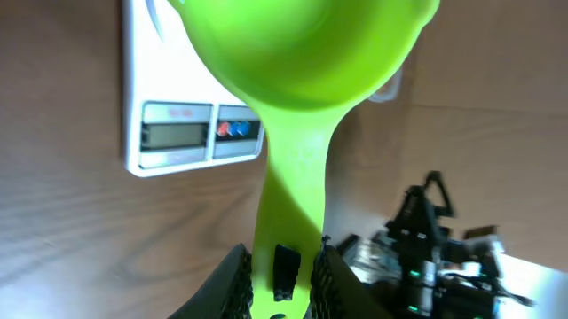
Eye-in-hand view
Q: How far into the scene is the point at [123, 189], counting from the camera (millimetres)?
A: 235 mm
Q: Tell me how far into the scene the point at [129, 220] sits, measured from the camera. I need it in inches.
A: 9.6 in
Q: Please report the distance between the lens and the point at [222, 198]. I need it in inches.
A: 13.0 in
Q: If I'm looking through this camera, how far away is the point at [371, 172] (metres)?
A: 0.744 m
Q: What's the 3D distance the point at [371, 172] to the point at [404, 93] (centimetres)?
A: 29.0 cm
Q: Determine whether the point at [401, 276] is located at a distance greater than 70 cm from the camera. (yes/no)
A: No
